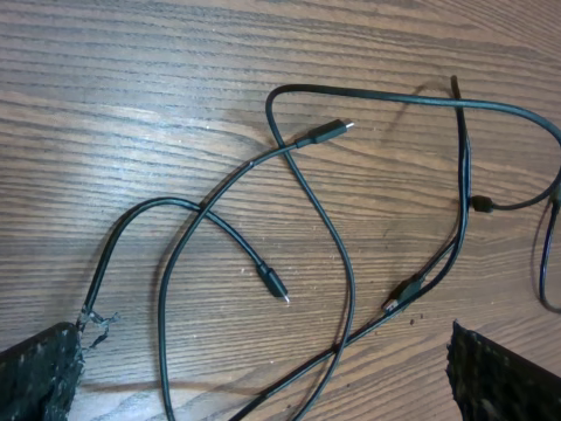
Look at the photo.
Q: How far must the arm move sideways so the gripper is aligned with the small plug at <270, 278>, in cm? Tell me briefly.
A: Should be 0.1 cm to the right.
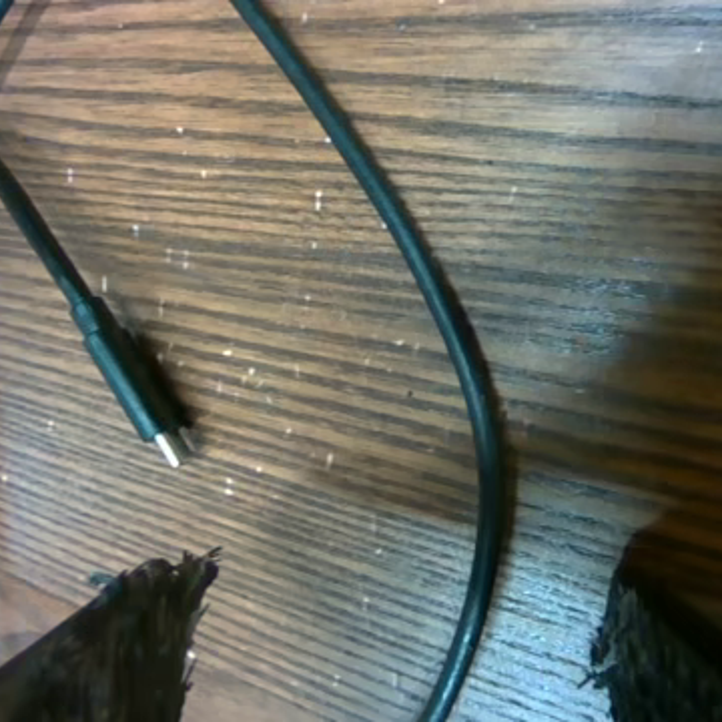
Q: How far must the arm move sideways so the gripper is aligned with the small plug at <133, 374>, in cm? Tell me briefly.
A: Should be 5.1 cm to the left.
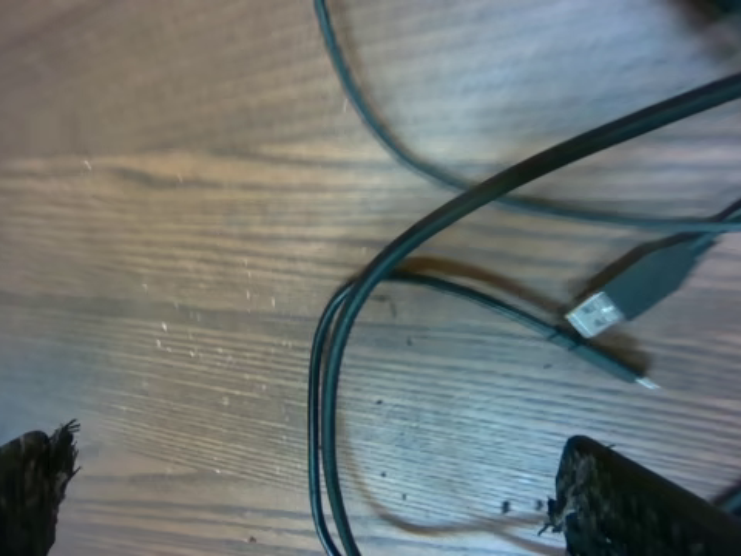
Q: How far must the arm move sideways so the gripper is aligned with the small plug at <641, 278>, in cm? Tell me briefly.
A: Should be 10.6 cm to the right.
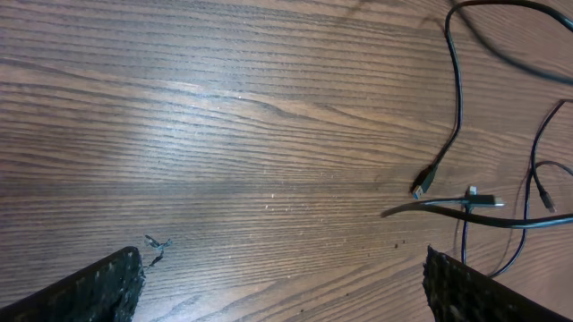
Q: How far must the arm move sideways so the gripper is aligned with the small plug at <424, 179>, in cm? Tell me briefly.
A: Should be 16.2 cm to the right.
